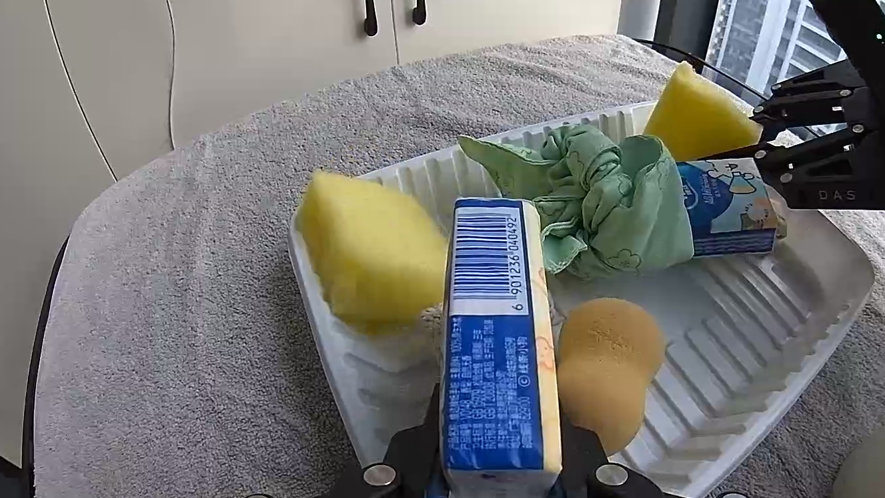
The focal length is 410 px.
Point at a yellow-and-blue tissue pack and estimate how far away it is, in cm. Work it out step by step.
Pixel: (500, 346)
Endpoints: (443, 352), (553, 352)
Size in pixels = 553 - 443 = 110 px
Physical size ~ 2.3 cm
Distance = focal length * physical size / size in pixels = 410 * 2.3 / 110 = 8.6 cm
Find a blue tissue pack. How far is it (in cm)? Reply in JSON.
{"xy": [729, 205], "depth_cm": 16.5}
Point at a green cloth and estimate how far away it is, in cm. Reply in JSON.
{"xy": [602, 205], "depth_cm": 15.3}
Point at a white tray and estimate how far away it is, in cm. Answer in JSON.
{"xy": [795, 326], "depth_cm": 17.3}
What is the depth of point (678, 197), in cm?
15.4
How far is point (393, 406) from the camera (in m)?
0.145
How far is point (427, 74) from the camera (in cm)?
34.7
